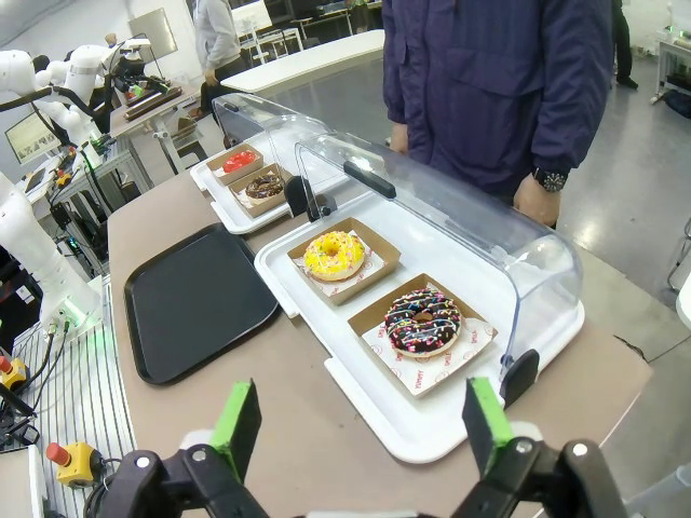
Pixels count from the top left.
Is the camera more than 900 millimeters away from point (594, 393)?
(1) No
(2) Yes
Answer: (1)
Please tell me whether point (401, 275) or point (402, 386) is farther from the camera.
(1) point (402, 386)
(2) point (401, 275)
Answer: (2)
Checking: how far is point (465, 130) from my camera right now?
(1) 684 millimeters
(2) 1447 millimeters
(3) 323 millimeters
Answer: (1)
